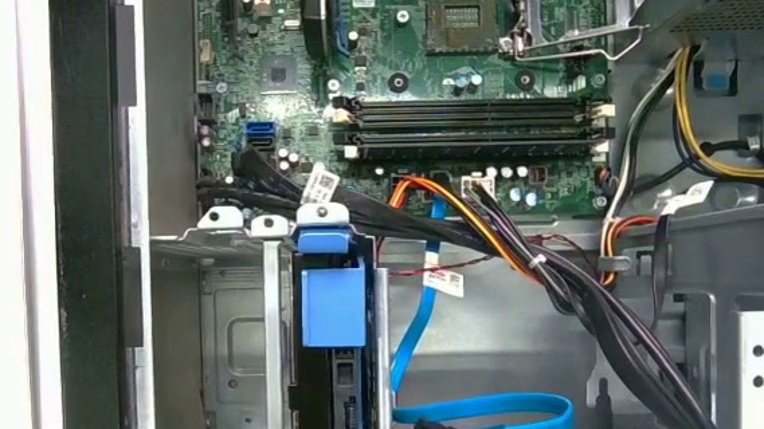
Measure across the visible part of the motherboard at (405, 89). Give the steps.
True size: about 24.5 cm
Edge pixels: (198, 89), (608, 89)
Size in the image = 608 - 198 = 410 px
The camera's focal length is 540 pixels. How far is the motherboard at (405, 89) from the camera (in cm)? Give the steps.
Distance = focal length * true size / size in the image = 540 * 24.5 / 410 = 32.3 cm
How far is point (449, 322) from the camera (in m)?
0.338
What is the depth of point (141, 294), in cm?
16.9
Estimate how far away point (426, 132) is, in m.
0.311
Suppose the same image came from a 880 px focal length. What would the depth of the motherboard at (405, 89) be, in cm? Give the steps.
Distance = focal length * true size / size in the image = 880 * 24.5 / 410 = 52.6 cm
